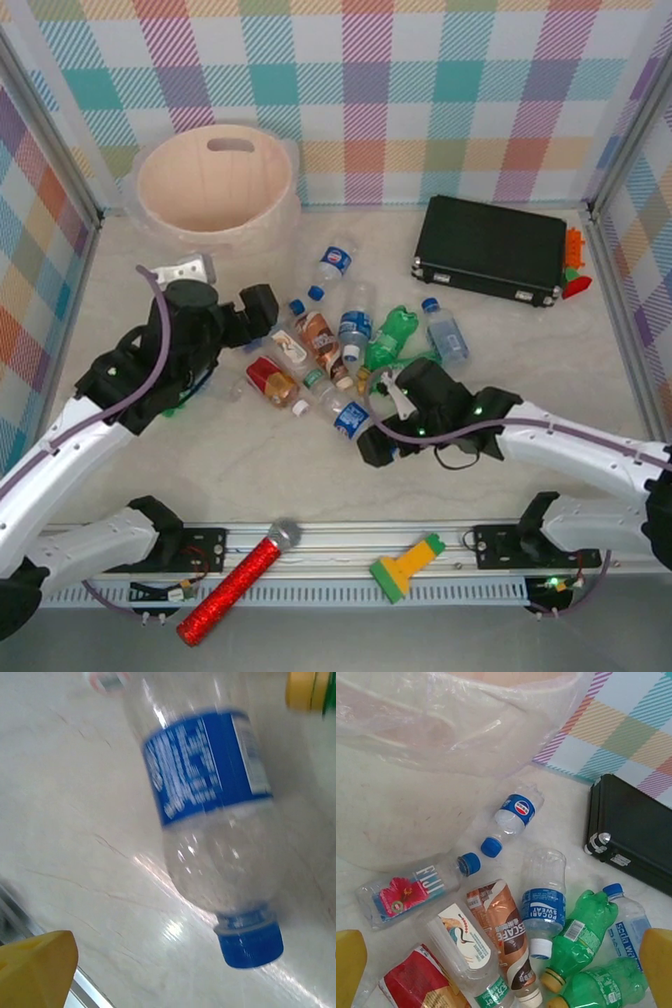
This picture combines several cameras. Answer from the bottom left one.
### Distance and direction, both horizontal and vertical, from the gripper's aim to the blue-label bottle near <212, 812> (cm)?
0.3 cm right and 3.3 cm up.

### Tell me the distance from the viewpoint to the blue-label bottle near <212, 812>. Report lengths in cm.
Estimated at 11.2 cm.

